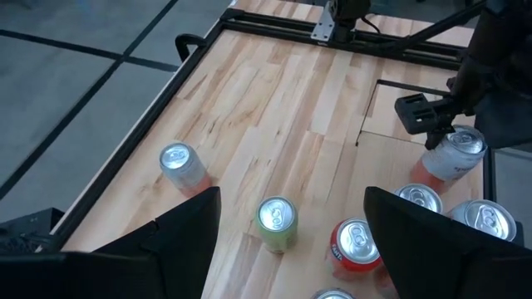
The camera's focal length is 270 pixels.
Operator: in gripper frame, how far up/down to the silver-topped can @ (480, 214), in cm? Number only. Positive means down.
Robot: 13.0
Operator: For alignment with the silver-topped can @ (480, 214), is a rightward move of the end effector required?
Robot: yes
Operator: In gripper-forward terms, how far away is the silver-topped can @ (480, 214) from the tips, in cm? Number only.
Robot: 18.8
